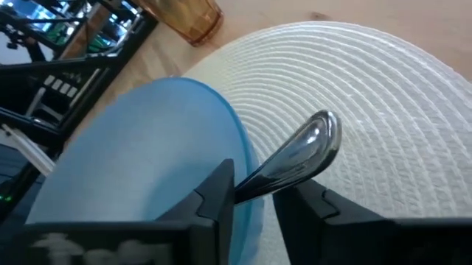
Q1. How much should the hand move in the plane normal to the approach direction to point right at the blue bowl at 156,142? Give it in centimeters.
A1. 7.7 centimeters left, 2.5 centimeters down

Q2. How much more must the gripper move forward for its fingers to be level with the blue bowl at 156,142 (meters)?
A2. 0.091 meters

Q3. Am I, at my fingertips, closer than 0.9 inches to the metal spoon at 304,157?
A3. no

